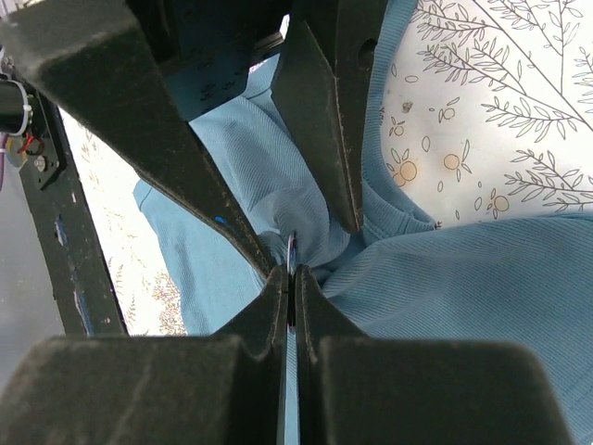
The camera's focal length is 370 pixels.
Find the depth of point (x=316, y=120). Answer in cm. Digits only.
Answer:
13.5
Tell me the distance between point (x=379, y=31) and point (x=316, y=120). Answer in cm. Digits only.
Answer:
3.7
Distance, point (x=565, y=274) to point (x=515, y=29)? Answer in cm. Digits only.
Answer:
12.4
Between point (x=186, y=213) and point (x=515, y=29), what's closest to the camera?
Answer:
point (x=515, y=29)
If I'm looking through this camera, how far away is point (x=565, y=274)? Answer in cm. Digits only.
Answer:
17.5
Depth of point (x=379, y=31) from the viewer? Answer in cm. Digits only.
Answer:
10.9
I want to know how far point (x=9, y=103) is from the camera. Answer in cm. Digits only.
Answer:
42.0
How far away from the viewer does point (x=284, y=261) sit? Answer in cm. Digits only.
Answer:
15.5
